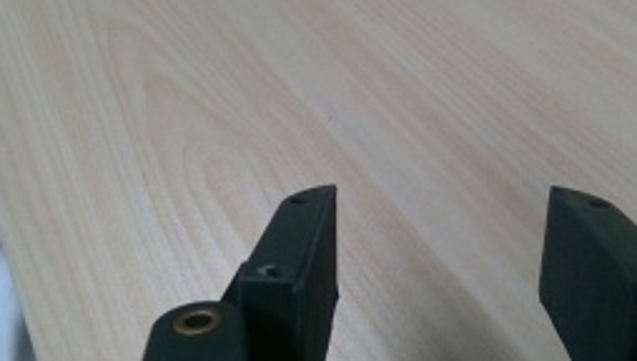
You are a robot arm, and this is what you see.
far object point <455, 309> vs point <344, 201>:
point <344, 201>
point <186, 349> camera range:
6.5 cm
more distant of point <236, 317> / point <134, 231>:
point <134, 231>
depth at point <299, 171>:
16.7 cm
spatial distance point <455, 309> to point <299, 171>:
6.3 cm
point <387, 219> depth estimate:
15.0 cm
